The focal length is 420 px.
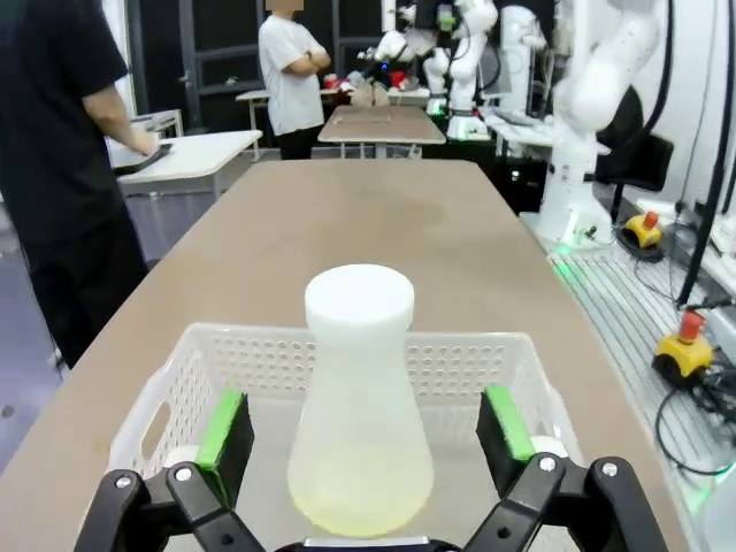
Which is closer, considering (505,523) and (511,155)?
(505,523)

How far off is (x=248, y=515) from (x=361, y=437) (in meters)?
0.15

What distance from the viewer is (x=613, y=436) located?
315 mm

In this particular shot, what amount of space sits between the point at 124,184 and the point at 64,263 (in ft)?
1.03

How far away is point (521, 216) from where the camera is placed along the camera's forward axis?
1.04 m

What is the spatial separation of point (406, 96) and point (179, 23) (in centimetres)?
305.7

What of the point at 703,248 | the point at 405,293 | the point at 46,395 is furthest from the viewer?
the point at 46,395

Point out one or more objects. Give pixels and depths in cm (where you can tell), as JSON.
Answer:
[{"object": "flask", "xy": [359, 403], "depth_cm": 18.4}, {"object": "basket", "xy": [267, 359], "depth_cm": 33.5}, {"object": "liquid", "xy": [359, 506]}]

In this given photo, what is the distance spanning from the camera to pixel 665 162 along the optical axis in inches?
81.62

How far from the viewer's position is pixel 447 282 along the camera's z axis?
1.767 feet

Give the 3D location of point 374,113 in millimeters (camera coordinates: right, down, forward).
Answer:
(47, -1072, 2474)

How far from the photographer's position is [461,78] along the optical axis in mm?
1747

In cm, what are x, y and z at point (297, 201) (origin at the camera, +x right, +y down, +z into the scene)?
(-13.7, -16.2, 80.6)

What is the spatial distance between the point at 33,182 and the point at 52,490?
2.722 ft

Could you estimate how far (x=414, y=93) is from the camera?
346.2cm

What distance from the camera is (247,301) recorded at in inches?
19.68

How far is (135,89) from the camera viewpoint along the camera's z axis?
4318mm

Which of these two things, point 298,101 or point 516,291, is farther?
point 298,101
